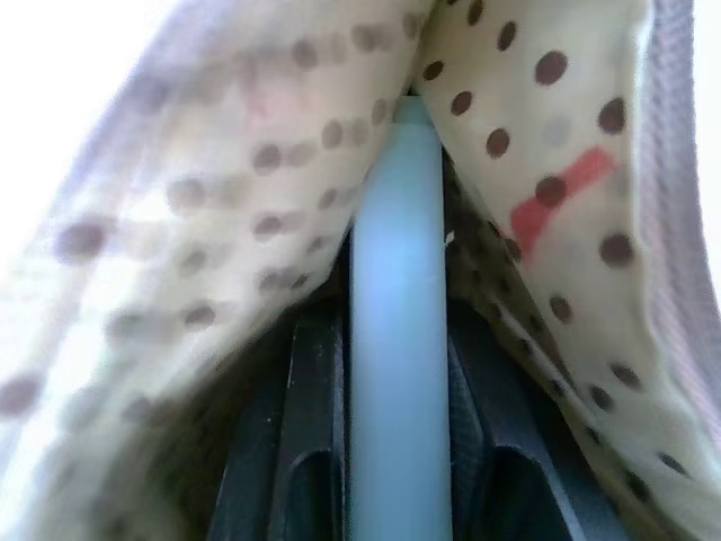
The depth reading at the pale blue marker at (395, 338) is 6.8 cm.
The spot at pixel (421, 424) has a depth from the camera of 6.7 cm.
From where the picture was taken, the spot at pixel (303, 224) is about 6.5 cm away.
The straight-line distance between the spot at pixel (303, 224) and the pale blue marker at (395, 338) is 2.2 cm.
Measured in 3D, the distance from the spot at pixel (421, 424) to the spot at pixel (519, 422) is 1.5 cm.
